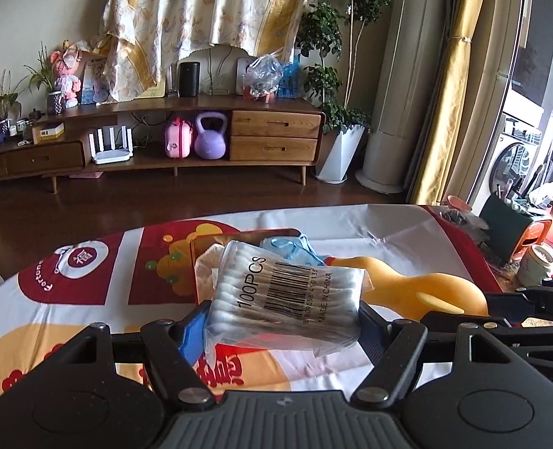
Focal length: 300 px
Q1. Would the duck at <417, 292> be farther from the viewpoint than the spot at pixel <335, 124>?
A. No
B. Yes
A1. A. No

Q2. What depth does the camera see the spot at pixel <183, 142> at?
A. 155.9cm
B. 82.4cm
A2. A. 155.9cm

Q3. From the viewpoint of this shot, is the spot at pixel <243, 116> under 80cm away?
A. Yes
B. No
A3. B. No

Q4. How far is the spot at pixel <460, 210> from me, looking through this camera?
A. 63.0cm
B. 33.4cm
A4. A. 63.0cm

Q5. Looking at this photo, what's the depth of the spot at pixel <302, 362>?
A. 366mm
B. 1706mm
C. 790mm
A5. A. 366mm

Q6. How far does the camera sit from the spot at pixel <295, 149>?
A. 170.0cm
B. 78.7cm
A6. A. 170.0cm

